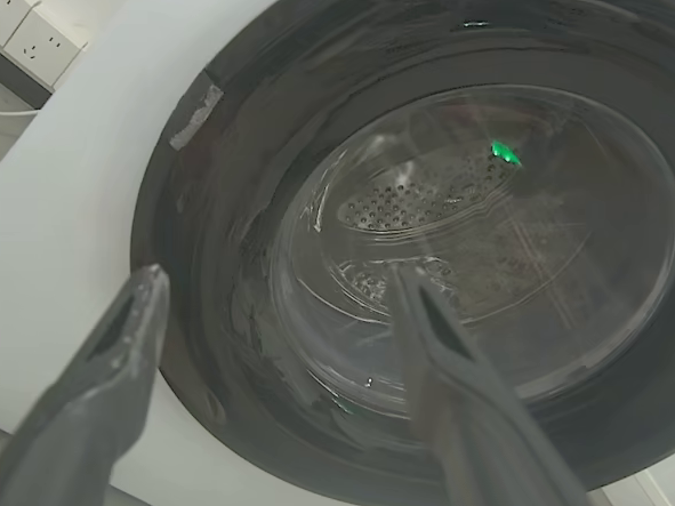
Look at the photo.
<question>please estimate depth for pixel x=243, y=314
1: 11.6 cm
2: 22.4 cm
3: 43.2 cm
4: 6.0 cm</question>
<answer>3</answer>
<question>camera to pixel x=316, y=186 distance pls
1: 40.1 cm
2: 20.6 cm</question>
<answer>1</answer>
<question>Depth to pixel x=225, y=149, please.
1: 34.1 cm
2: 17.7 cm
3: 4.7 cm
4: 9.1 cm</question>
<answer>1</answer>
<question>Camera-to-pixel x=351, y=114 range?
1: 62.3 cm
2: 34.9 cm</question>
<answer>2</answer>
